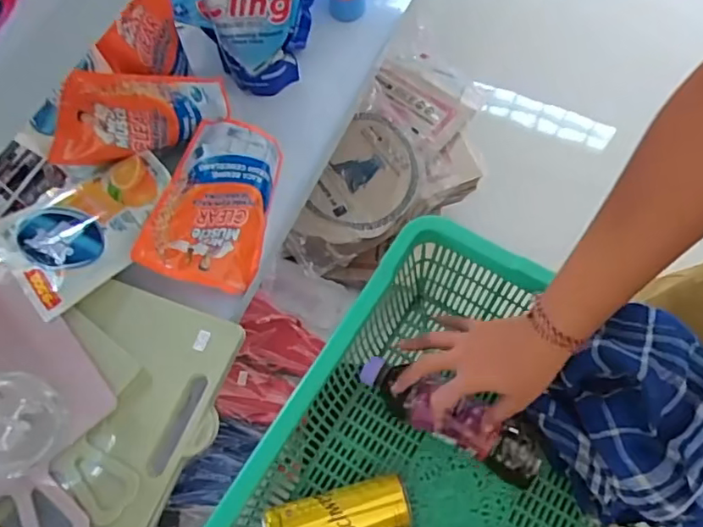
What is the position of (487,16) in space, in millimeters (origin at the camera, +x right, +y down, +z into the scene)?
(374, -679, 1570)

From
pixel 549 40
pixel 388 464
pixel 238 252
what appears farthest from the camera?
pixel 549 40

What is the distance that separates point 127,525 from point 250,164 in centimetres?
38.9

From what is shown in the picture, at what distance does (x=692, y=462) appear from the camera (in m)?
0.451

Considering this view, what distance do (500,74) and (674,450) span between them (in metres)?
1.424

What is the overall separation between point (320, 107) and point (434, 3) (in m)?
0.812

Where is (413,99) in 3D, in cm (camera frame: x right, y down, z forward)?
(11.7, -30.7, 106.9)

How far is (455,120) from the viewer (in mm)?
1039

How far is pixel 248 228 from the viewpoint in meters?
0.645

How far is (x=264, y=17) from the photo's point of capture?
65.9 cm

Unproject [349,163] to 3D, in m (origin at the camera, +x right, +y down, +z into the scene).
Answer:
(-0.004, -0.170, 0.978)

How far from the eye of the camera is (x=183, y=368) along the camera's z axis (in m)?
0.578

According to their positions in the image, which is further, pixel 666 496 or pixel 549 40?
pixel 549 40

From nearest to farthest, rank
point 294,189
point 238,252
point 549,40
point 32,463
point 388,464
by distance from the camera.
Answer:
point 32,463
point 388,464
point 238,252
point 294,189
point 549,40

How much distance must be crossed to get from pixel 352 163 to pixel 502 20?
0.904m

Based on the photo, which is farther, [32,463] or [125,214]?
[125,214]

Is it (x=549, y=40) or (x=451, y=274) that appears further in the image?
(x=549, y=40)

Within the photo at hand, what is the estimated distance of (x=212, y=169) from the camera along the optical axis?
65.3 cm

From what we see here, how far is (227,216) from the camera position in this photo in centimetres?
64.3

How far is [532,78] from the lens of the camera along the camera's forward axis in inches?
66.38

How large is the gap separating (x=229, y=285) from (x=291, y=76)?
11.75 inches

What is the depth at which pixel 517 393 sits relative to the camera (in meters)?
0.486

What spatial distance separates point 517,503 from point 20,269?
0.571 metres
